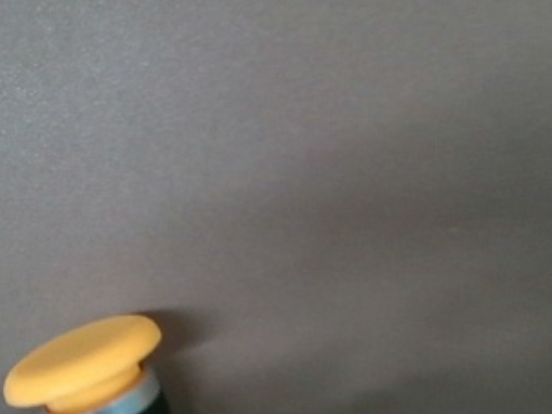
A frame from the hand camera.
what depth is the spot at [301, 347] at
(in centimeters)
18.4
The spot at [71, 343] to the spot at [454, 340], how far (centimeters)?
9.6
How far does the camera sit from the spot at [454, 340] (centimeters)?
18.3
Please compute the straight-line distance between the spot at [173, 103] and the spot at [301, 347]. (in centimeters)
7.1
